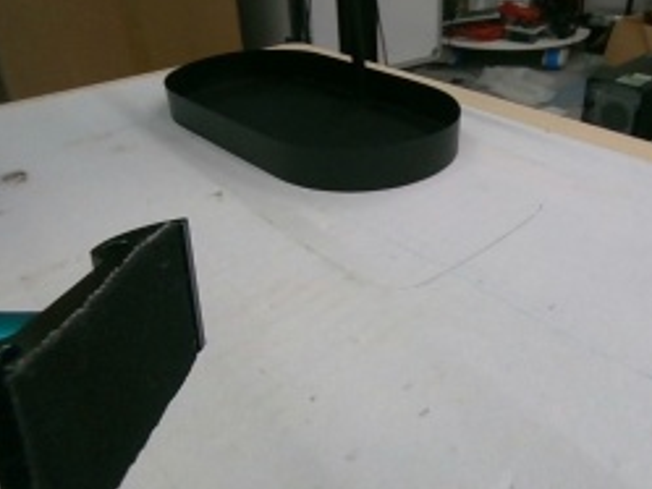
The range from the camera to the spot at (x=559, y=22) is 2.890 m.
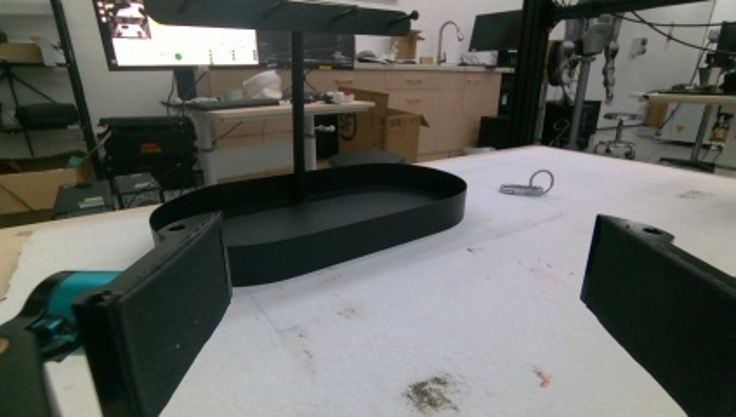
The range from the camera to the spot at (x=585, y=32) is 3.036 m.
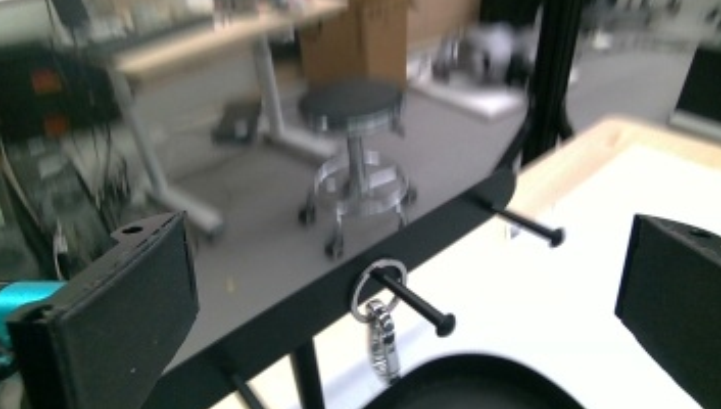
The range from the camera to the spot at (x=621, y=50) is 2.756 m.
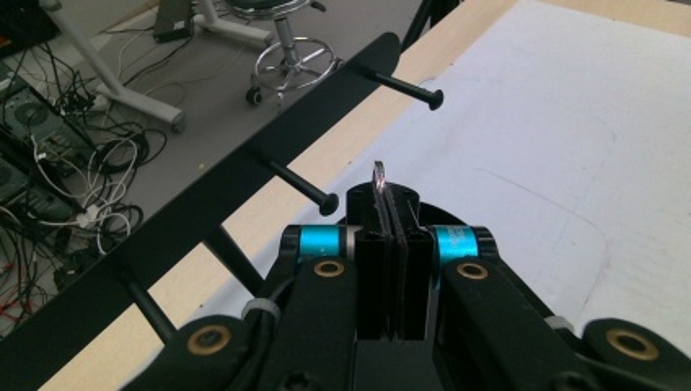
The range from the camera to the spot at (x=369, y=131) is 0.424 m.
